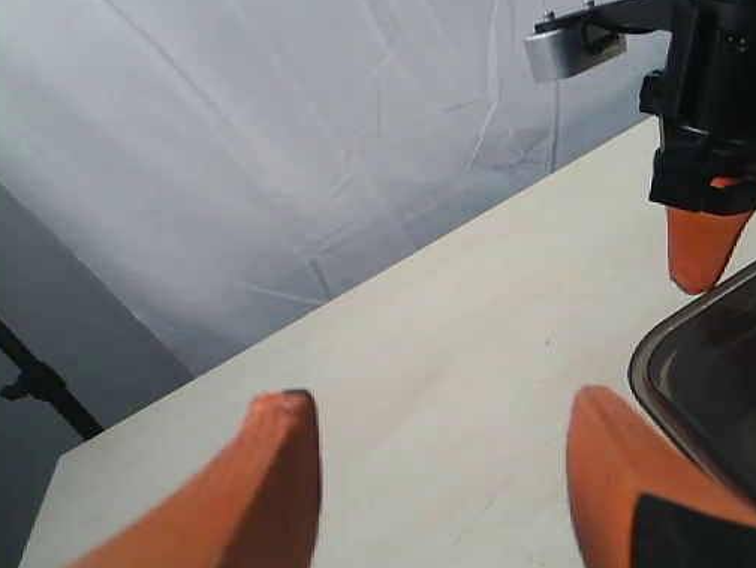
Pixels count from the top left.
In the left-right direction, how far is the lid from the fingers in millimeters?
right 162 mm
Tell me the distance between the camera and the lid. In millimeters, please.
381 mm
